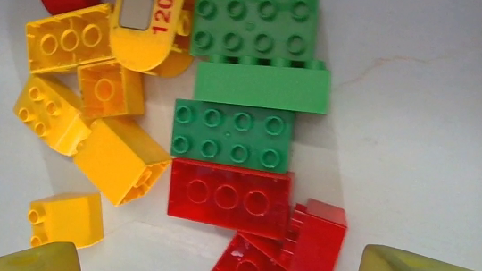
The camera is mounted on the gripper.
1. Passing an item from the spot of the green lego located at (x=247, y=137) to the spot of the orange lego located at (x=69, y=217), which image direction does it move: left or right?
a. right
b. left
b. left
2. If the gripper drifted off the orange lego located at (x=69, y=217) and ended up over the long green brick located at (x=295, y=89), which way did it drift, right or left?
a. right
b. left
a. right
